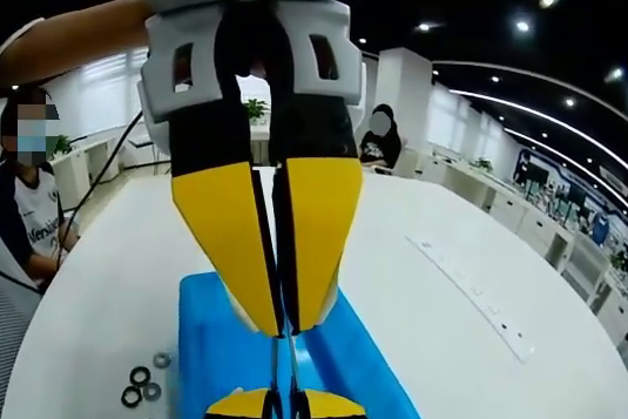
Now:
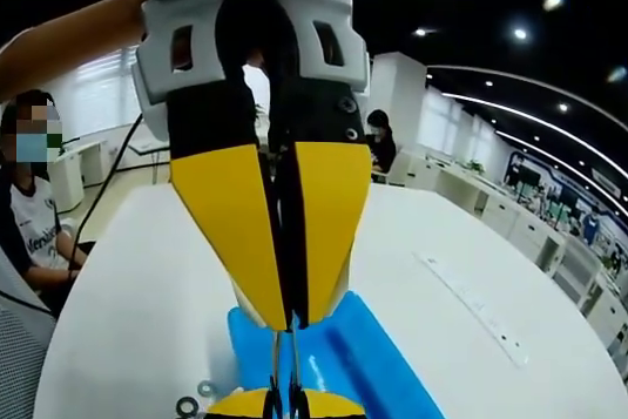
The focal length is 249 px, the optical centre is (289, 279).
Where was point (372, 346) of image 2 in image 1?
[337, 322]
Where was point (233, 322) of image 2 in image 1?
[188, 288]
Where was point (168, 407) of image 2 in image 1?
[123, 376]
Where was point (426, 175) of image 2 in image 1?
[434, 171]
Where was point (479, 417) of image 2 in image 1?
[471, 413]
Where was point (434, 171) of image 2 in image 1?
[442, 168]
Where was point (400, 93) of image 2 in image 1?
[406, 89]
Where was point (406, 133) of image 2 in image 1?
[412, 129]
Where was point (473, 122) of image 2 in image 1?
[481, 119]
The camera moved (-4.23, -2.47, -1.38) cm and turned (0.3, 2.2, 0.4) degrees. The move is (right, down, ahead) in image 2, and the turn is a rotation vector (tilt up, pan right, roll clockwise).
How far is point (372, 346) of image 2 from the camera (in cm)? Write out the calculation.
Match in image 1: (337, 322)
Lens distortion: too large to triangulate
Estimated depth ≈ 20.0 cm
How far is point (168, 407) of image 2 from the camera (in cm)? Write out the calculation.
Match in image 1: (123, 376)
Lens distortion: too large to triangulate
Estimated depth ≈ 16.7 cm
